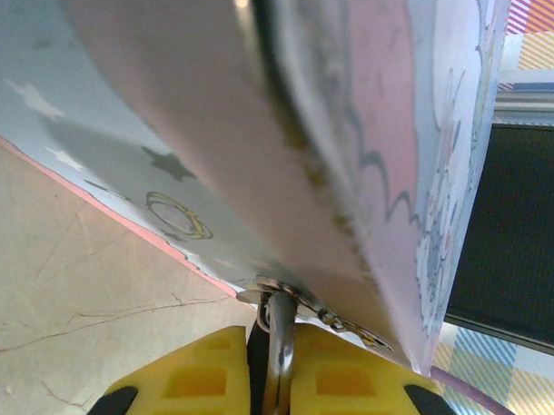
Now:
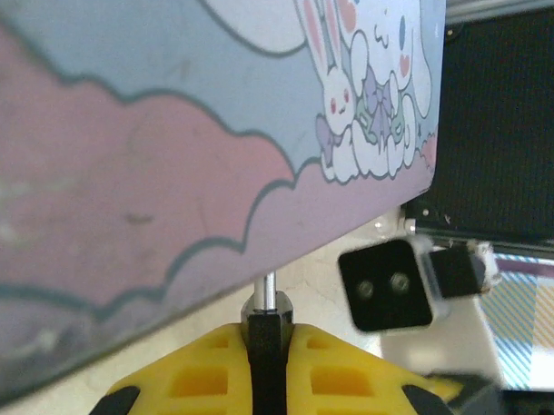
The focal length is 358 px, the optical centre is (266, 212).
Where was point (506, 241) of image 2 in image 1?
[490, 324]
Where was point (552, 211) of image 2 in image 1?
[537, 306]
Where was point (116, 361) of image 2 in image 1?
hidden
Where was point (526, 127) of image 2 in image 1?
[522, 227]
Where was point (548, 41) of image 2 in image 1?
[548, 156]
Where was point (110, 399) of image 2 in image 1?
on the gripper
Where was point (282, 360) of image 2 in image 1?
on the gripper
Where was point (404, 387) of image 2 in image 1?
on the gripper
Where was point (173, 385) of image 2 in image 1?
on the gripper
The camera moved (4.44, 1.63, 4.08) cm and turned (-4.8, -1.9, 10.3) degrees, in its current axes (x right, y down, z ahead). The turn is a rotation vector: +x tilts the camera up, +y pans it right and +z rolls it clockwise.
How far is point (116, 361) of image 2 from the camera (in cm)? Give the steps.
In image 1: hidden, so can't triangulate
Estimated depth: about 11.3 cm
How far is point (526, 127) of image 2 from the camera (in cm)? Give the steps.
In image 1: (522, 227)
Lens distortion: small
Corrected for the turn = (522, 227) rotated by (4.8, 1.9, -10.3) degrees = (538, 149)
Disparity in y = 149 - 127 = 22 px
Pixels from centre = 149 - 212 = -63 px
Depth = (focal length * move down - pixels from centre * move ahead) / disparity = (358 * 1.63 - (-63) * 4.08) / 22 = (583.54 - (-257.04)) / 22 = 840.58 / 22 = 38.2 cm
